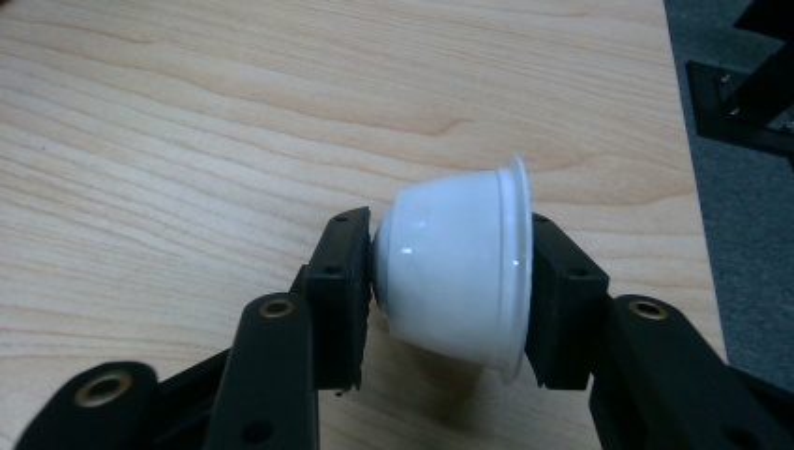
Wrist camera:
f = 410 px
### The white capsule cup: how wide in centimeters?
3.1 cm

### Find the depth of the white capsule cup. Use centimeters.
8.0 cm

